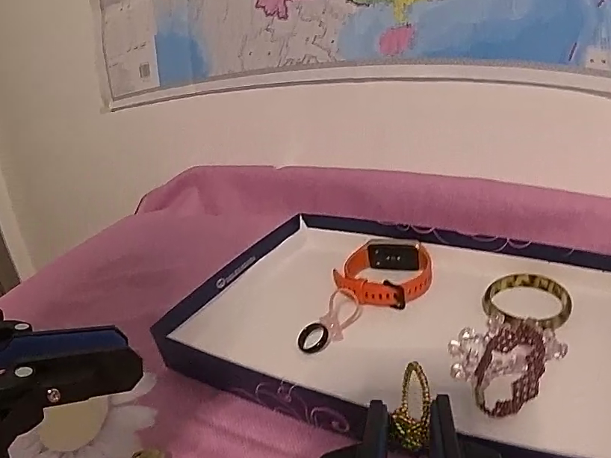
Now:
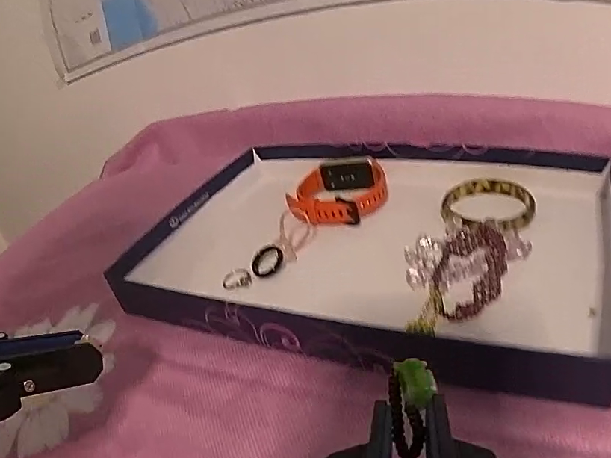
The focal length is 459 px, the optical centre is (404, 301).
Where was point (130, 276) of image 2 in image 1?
[174, 334]
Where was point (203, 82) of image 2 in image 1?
[251, 135]
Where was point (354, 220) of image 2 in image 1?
[400, 304]
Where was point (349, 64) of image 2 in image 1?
[399, 139]
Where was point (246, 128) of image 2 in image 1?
[291, 190]
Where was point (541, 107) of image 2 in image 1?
[582, 202]
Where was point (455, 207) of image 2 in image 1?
[496, 300]
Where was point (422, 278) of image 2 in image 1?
[465, 372]
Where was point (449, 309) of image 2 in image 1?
[489, 405]
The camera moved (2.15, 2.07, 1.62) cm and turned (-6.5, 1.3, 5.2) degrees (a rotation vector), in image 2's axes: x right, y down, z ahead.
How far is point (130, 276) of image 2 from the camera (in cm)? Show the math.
Match in image 1: (174, 334)
Lens distortion: too large to triangulate
Estimated depth: about 26.8 cm
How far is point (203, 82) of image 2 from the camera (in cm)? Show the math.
Match in image 1: (251, 135)
Lens distortion: too large to triangulate
Estimated depth: about 45.6 cm
